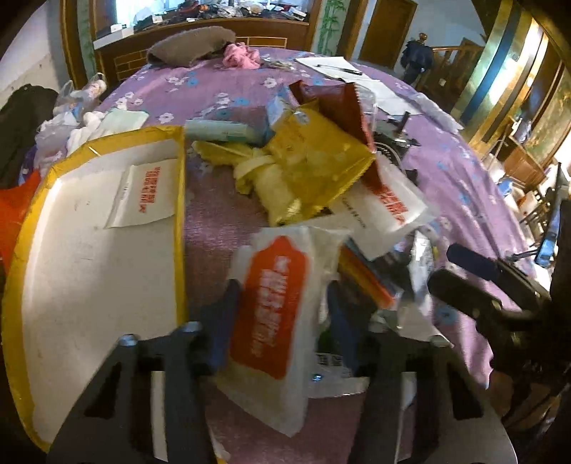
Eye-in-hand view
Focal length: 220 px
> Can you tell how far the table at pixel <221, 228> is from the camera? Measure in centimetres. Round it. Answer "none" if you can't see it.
~18 cm
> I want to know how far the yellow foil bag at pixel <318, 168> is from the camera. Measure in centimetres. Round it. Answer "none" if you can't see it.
~14 cm
